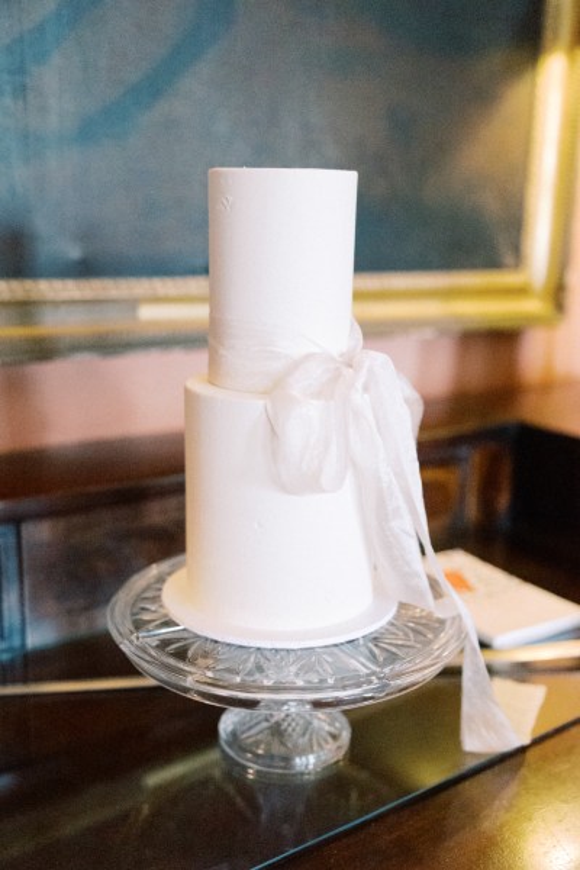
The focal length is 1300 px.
viewer distance to the white wedding cake located at (229, 421)	105.0 centimetres
depth of the ribbon tail located at (411, 495)	109.2 centimetres
distance from camera to the cake top tier located at (279, 270)	103.1 centimetres
camera depth of the cake bottom tier located at (266, 538)	105.4 centimetres
range to the draped fabric ribbon located at (389, 490)	107.7 centimetres
3D distance between the ribbon tail located at (411, 495) and the draped fabric ribbon located at (389, 490)	2.5 centimetres
